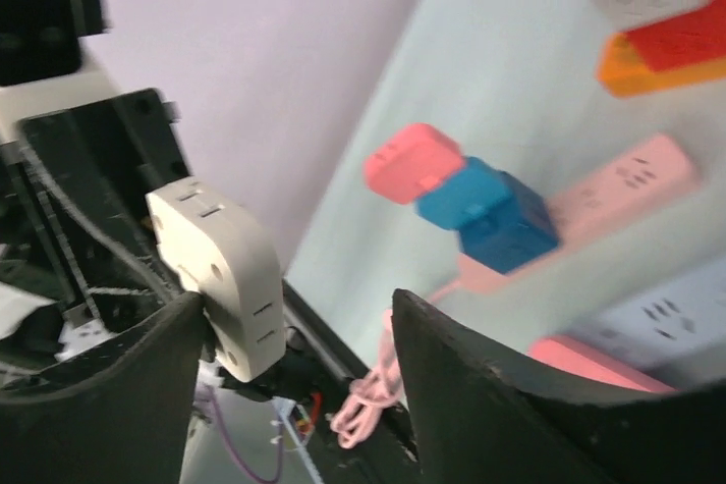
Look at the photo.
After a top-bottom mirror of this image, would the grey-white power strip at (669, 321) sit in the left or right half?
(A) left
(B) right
(B) right

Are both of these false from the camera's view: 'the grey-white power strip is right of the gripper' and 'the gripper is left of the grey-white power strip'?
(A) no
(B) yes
(A) no

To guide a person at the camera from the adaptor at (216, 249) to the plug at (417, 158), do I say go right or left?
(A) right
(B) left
(A) right

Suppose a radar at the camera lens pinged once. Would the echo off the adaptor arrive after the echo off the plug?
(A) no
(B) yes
(A) no

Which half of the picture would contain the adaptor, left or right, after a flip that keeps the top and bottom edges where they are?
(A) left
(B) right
(B) right

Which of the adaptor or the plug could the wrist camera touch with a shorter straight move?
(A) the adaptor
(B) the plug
(A) the adaptor

